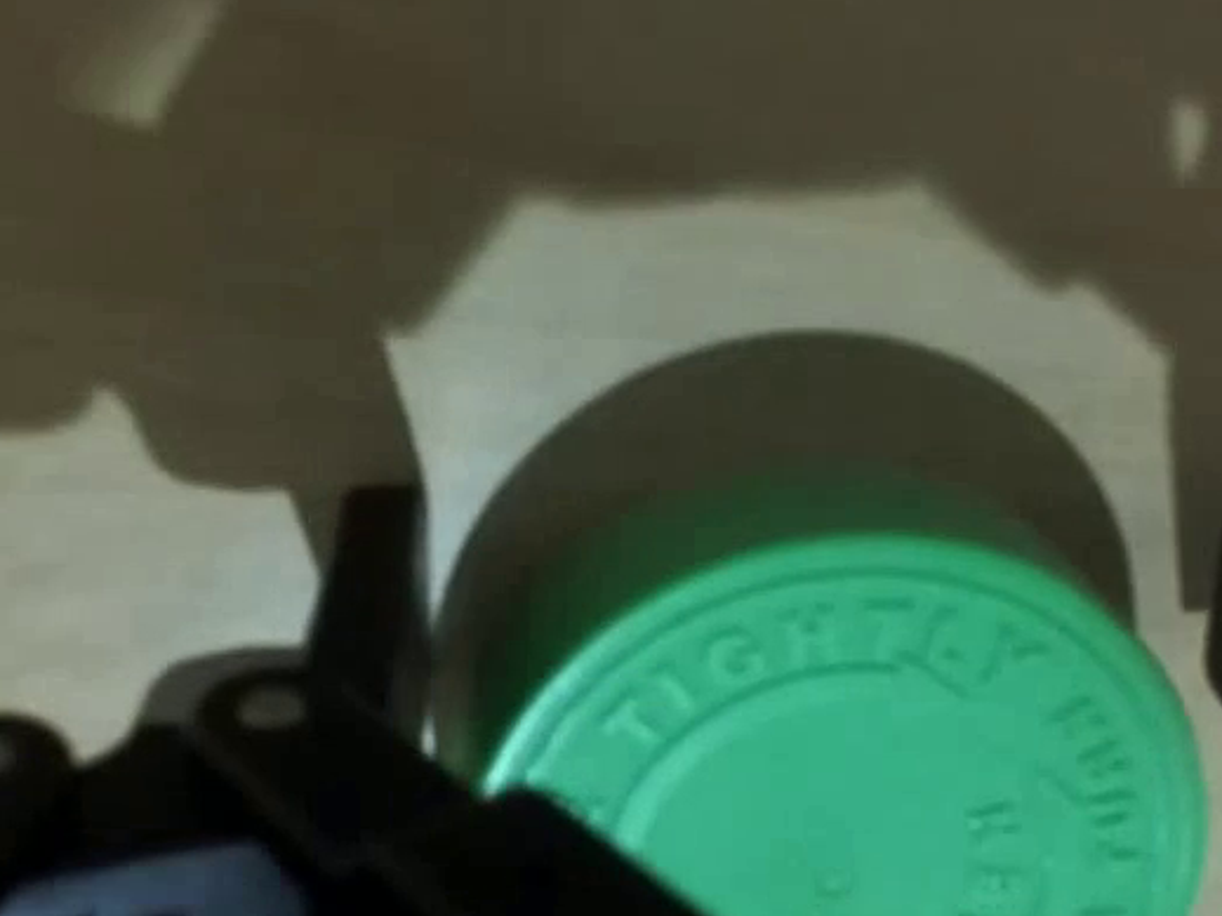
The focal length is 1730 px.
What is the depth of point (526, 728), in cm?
14.1
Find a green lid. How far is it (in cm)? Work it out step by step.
Position in the image: (815, 686)
Endpoints: (480, 722), (1176, 699)
Size in pixels = sqrt((1176 - 480)^2 + (722 - 699)^2) = 696 px
Real size: about 5.9 cm
Distance from the camera = focal length * real size / size in pixels = 1730 * 5.9 / 696 = 14.7 cm
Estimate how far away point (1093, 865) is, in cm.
14.9
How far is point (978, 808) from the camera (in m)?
0.147
